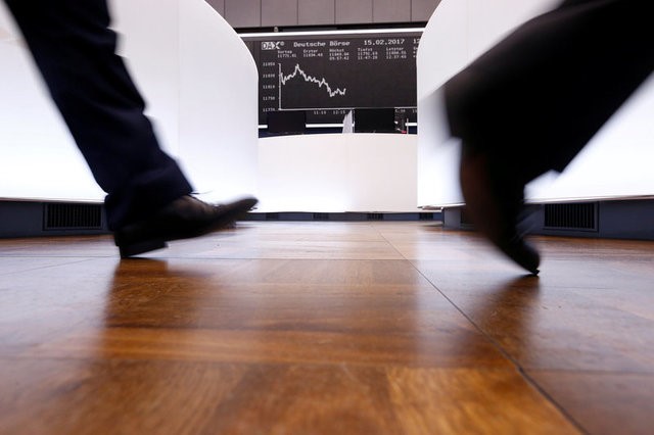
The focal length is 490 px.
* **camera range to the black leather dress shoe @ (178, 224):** 89 centimetres
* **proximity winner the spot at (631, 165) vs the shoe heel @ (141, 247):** the shoe heel @ (141, 247)
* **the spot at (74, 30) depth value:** 79 centimetres
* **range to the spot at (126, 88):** 84 centimetres
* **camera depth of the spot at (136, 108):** 85 centimetres
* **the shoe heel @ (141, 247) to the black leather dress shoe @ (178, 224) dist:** 11 centimetres
